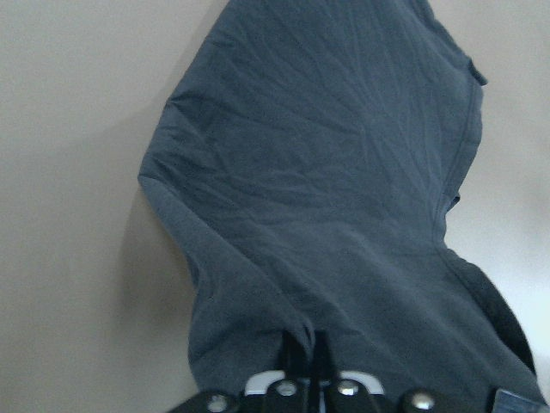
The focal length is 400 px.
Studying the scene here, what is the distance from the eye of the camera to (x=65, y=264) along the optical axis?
0.188 metres

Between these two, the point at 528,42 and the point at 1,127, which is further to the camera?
the point at 528,42

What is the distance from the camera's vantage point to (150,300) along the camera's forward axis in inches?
8.09

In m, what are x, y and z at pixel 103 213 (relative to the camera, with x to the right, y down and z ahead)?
(-0.086, 0.003, 0.201)

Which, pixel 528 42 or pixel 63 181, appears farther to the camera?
pixel 528 42

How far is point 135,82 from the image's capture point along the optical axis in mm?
225

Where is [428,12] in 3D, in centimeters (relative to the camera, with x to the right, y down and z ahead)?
(16.3, -20.8, 42.4)

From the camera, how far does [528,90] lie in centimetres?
55.5

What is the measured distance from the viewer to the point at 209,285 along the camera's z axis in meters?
0.177

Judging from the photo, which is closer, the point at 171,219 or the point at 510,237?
the point at 171,219

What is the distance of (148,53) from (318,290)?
0.167 meters

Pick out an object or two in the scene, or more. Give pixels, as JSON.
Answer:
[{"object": "fabric", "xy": [326, 198]}]

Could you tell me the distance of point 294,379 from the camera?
0.383ft

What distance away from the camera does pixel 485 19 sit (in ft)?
1.675

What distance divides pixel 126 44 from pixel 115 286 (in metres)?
0.135

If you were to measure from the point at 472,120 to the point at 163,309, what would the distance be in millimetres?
395

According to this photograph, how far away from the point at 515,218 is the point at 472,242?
0.105 metres

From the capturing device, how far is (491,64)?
503mm
